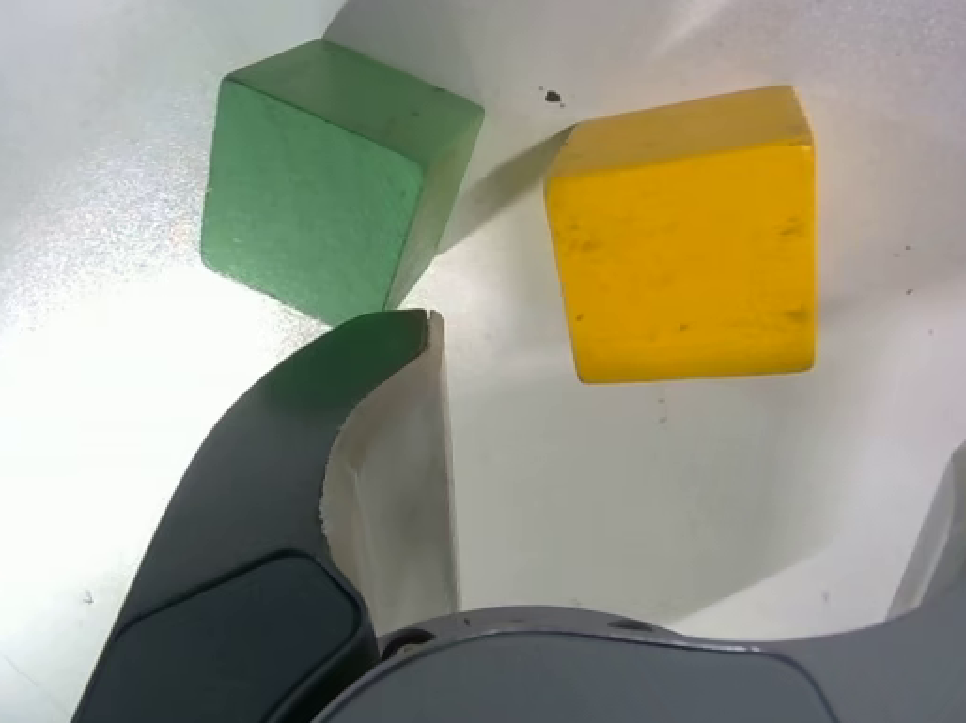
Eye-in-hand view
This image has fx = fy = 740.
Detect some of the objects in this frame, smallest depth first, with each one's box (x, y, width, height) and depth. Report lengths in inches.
1. yellow cube: [545, 86, 271, 297], 4.4 in
2. green cube: [201, 41, 282, 284], 5.0 in

